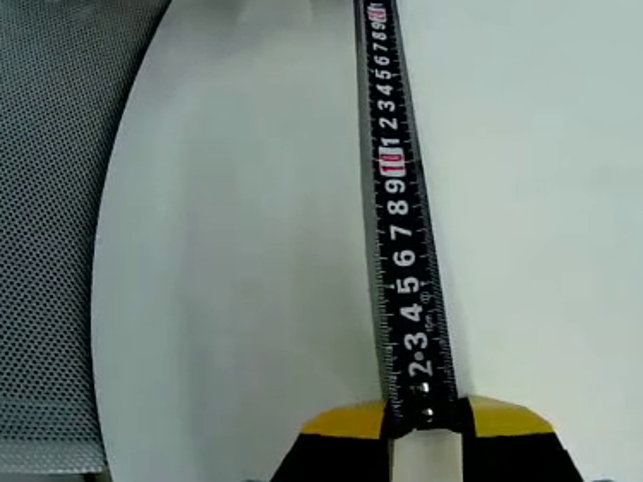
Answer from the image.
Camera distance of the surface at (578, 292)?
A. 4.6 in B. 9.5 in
A
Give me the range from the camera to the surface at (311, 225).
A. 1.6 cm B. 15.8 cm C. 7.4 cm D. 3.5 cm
B
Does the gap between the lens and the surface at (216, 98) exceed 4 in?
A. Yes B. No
A
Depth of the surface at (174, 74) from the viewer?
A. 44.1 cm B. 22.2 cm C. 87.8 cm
B
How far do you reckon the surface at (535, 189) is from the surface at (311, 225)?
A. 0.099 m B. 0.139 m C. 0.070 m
A
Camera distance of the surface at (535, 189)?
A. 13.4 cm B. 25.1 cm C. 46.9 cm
A
